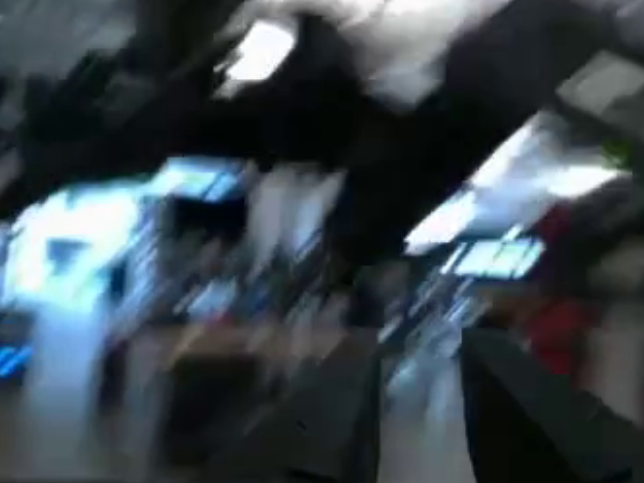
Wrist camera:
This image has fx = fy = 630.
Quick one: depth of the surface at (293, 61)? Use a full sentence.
In camera coordinates, the surface at (293, 61) has a depth of 365 millimeters.
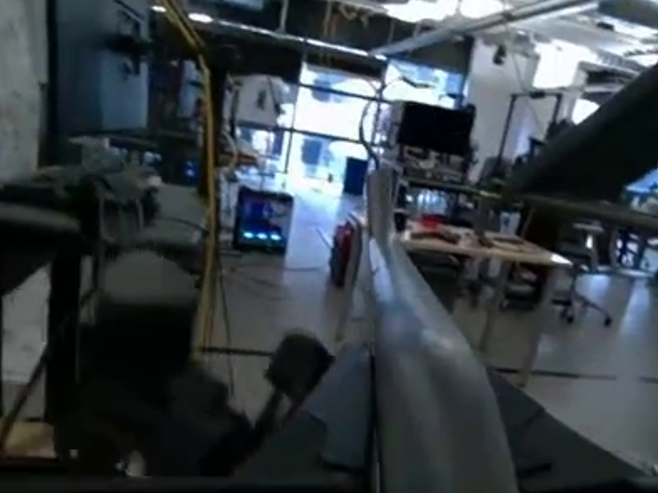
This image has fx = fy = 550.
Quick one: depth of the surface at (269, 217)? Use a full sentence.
In camera coordinates, the surface at (269, 217) has a depth of 4550 millimeters.
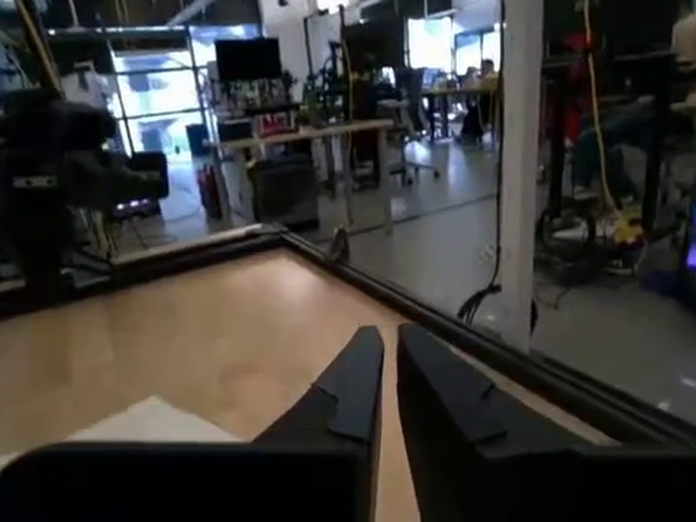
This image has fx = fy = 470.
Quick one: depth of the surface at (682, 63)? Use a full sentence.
In camera coordinates, the surface at (682, 63) has a depth of 2133 millimeters.
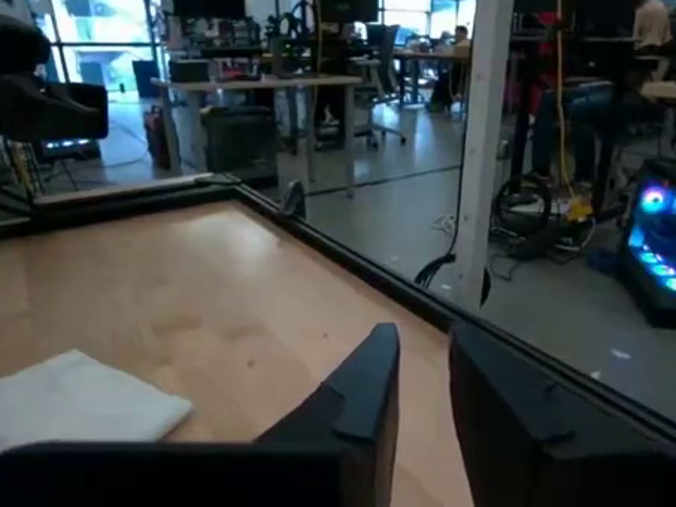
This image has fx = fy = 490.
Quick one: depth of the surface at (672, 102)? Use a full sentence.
In camera coordinates, the surface at (672, 102) has a depth of 1963 millimeters.
